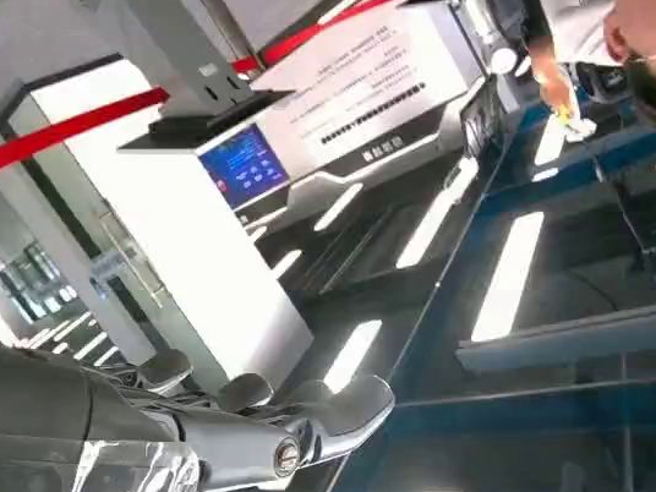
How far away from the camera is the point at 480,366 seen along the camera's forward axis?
2.785 meters

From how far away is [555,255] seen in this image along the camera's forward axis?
364.2 centimetres

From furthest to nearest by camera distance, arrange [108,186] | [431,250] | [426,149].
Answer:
[426,149], [431,250], [108,186]

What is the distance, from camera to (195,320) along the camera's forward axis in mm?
3458

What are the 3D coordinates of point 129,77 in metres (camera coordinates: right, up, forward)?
(-1.444, 1.223, 3.689)

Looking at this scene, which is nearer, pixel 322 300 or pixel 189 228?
pixel 189 228

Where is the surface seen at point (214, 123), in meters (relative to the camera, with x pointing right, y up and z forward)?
(-0.297, 0.320, 1.355)

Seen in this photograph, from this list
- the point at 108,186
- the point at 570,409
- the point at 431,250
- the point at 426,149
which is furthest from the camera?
the point at 426,149

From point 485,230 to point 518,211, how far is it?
42.3 cm

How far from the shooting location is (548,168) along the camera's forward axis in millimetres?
4460

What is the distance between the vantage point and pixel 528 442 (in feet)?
7.662

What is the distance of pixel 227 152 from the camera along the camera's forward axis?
8.248 metres

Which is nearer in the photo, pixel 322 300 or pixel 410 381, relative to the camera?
pixel 410 381

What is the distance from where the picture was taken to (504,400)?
2.265m

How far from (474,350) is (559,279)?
0.990 m

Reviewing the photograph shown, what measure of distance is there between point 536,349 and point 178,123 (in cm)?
198.3

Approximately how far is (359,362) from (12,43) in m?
2.705

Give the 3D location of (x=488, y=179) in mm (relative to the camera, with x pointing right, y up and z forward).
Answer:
(1359, 574, 4793)

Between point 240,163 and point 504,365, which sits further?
point 240,163

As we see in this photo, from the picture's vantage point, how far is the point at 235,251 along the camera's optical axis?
3.926 meters

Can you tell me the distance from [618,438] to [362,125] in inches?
218.56

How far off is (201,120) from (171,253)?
221.7 cm

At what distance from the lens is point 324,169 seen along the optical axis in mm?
7811
